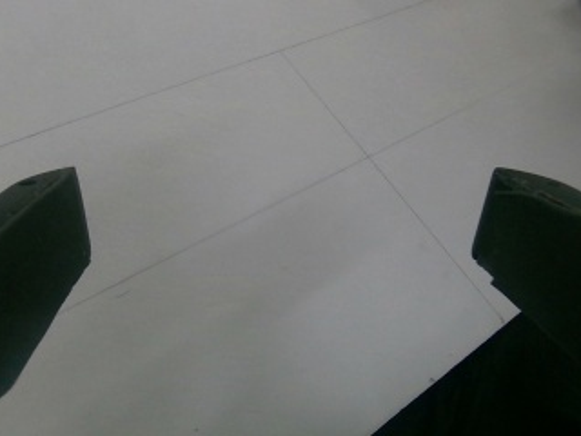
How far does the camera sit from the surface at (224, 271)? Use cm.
17.9 cm
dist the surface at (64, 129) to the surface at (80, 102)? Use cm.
2.0 cm
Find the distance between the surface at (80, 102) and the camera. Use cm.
20.4 cm
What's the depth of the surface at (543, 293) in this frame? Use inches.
2.9 in
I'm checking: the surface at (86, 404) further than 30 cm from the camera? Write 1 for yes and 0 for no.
0
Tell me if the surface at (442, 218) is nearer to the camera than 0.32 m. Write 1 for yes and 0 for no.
1
